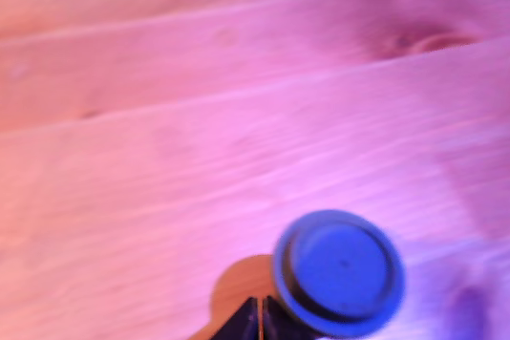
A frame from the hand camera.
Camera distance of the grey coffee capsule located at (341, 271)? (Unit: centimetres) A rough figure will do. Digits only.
12
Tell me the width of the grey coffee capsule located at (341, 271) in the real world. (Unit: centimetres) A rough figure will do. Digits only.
4
